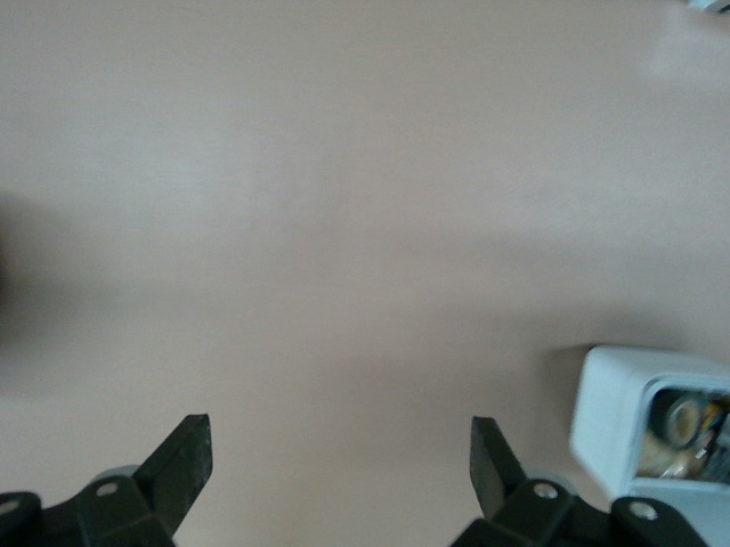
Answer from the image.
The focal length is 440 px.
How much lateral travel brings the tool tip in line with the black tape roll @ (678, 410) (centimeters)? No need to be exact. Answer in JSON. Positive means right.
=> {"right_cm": 32}
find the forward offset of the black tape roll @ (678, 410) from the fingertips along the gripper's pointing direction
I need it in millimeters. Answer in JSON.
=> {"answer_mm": 262}
